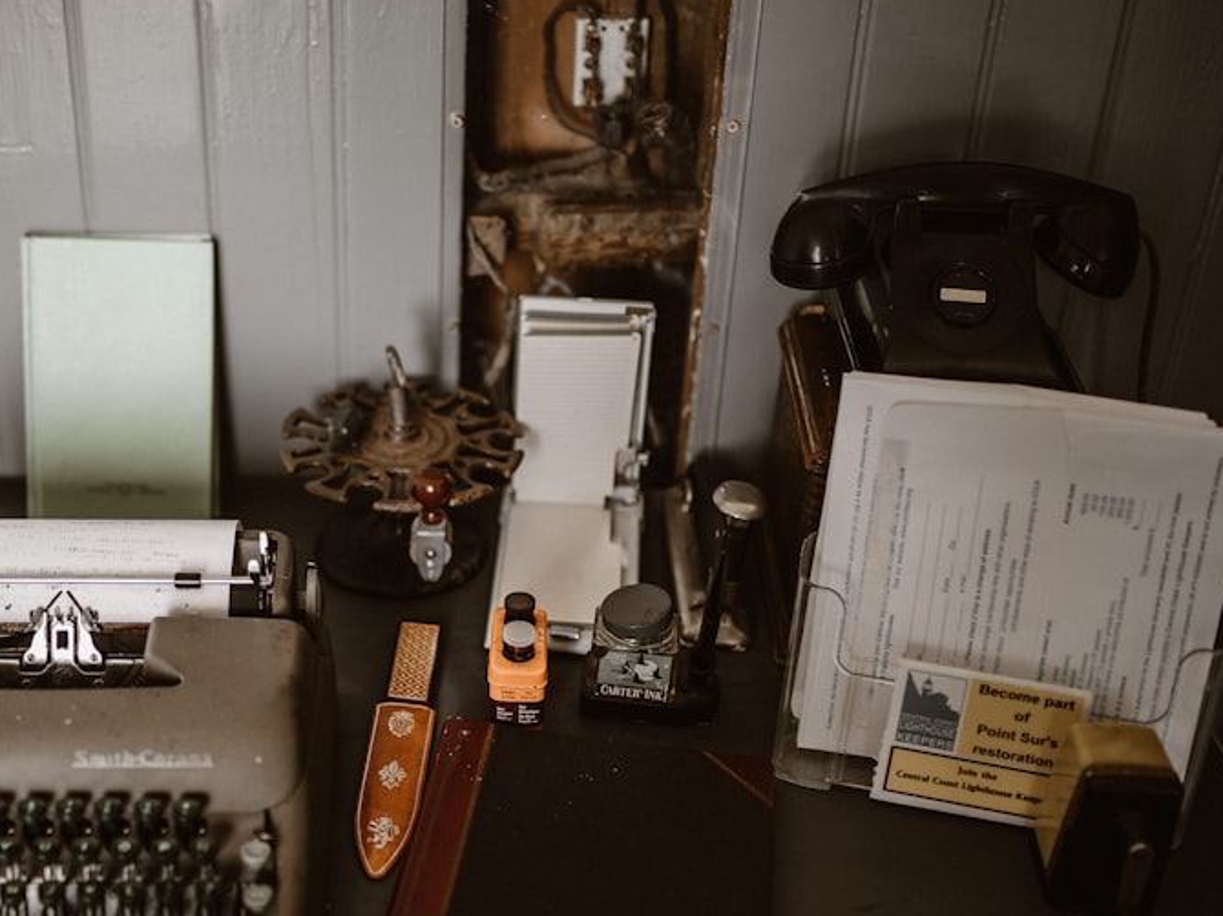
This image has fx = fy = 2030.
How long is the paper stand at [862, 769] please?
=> About 23.6 centimeters.
